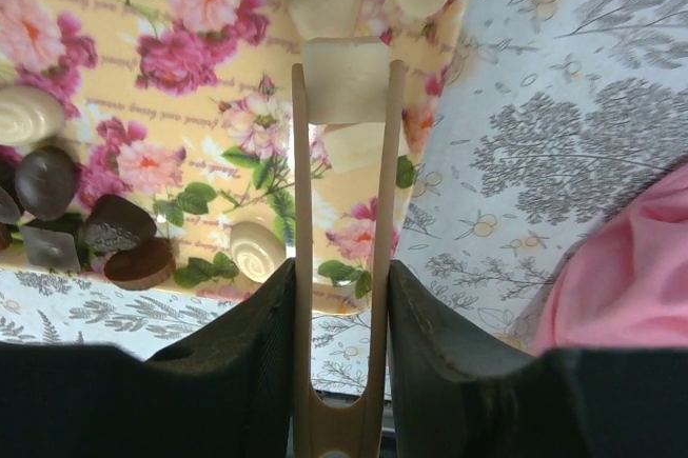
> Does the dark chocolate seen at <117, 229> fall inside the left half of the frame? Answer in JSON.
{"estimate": "yes"}
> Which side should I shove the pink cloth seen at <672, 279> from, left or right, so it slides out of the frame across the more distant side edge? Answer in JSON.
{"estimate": "right"}
